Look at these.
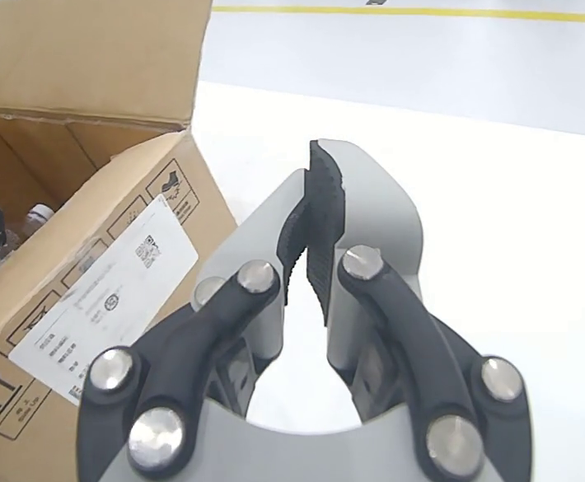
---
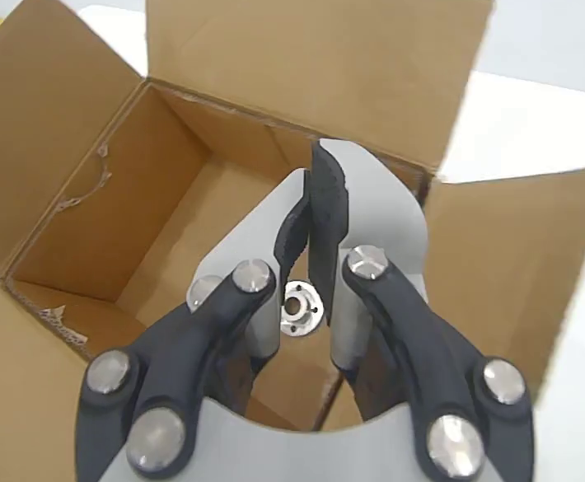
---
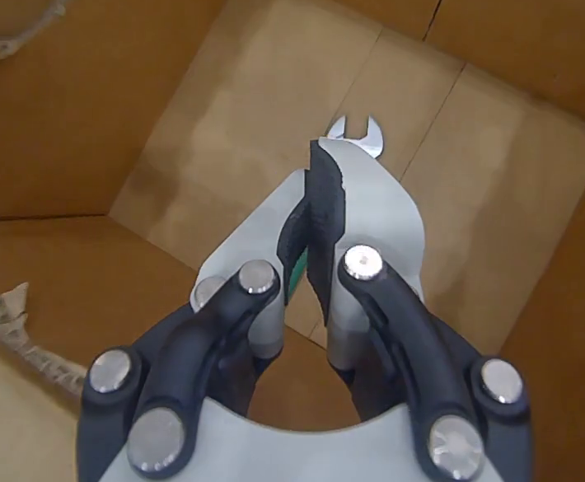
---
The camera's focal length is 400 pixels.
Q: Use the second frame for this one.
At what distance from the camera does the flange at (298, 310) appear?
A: 440 millimeters
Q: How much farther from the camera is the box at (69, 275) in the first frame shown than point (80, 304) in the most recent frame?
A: 49 millimeters
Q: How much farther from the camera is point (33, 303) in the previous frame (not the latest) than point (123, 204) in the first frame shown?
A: 91 millimeters
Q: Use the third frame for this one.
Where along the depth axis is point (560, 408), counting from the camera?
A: 201 millimeters
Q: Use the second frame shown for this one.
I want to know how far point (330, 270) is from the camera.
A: 110 millimeters
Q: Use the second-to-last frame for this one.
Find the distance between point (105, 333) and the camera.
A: 375 millimeters
